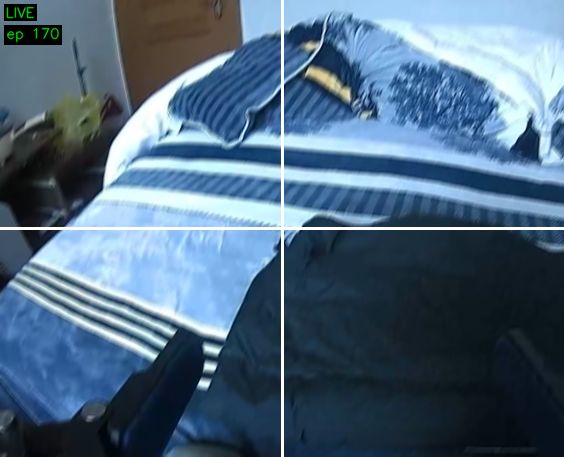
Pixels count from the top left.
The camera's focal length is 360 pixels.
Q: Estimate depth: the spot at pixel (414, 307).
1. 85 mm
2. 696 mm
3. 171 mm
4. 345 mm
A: 4.
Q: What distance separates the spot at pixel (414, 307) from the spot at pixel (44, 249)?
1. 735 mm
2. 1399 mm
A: 1.
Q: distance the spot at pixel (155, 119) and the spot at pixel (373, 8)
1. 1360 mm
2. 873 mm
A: 1.
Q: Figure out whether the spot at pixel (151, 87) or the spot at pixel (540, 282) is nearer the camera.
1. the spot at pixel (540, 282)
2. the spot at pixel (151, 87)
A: 1.
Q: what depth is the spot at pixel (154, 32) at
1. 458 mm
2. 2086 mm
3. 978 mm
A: 2.
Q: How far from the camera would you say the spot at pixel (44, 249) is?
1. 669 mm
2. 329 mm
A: 1.
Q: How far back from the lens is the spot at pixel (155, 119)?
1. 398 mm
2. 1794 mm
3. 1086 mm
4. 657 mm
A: 3.
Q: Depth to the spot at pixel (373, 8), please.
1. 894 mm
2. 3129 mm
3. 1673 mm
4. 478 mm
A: 3.
